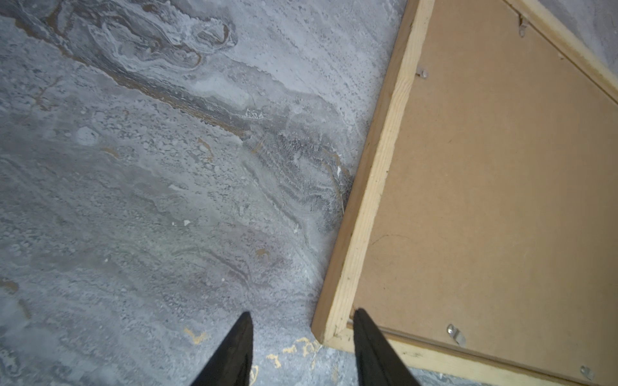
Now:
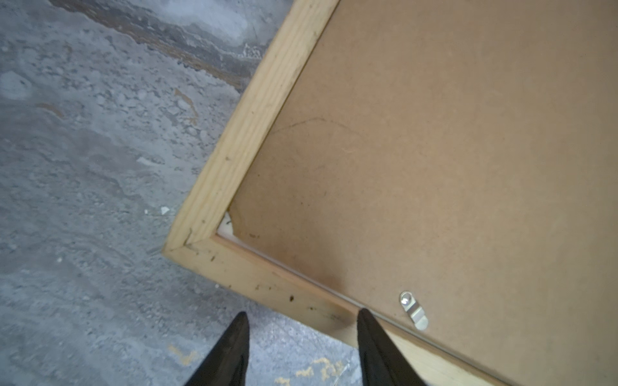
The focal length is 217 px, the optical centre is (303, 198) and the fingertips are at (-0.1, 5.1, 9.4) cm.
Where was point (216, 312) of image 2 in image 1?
[222, 300]
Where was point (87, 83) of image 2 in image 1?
[137, 134]
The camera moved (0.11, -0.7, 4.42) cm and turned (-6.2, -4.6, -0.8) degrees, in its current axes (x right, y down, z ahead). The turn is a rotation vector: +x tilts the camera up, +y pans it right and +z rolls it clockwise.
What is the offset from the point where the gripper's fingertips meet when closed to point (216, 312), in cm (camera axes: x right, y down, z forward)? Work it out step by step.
Match in image 1: (222, 300)
Lens distortion: small
Corrected for the turn = (222, 300) rotated by (6.2, 4.6, 0.8) degrees = (243, 270)
Parallax in y = 270 - 312 = -42 px
Pixels from centre = 270 - 198 = 72 px
Depth = (focal length * move down - pixels from centre * move ahead) / parallax = (217 * (-0.7) - 72 * 4.42) / (-42) = (-151.9 - 318.24) / (-42) = -470.14 / (-42) = 11.2 cm
Right of the camera ≈ -4.4 cm
Down from the camera ≈ 5.5 cm
Offset = (right, down, depth) - fingertips = (-4.4, 5.5, 11.2) - (-0.1, 5.1, 9.4) = (-4.3, 0.4, 1.8) cm
Between the fingers? maybe
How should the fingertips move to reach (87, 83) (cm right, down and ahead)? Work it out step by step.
Match in image 1: (137, 134)
Lens distortion: small
Corrected for the turn = (137, 134) rotated by (6.2, 4.6, 0.8) degrees = (159, 110)
Parallax in x = 159 - 87 = 72 px
Pixels from centre = 159 - 303 = -144 px
Depth = (focal length * move right - pixels from centre * move ahead) / parallax = (217 * 0.11 - (-144) * 4.42) / 72 = (23.87 - (-636.48)) / 72 = 660.35 / 72 = 9.2 cm
Right of the camera ≈ -9.1 cm
Down from the camera ≈ -4.6 cm
Offset = (right, down, depth) - fingertips = (-9.1, -4.6, 9.2) - (-0.1, 5.1, 9.4) = (-9.0, -9.7, -0.2) cm
Between the fingers? no
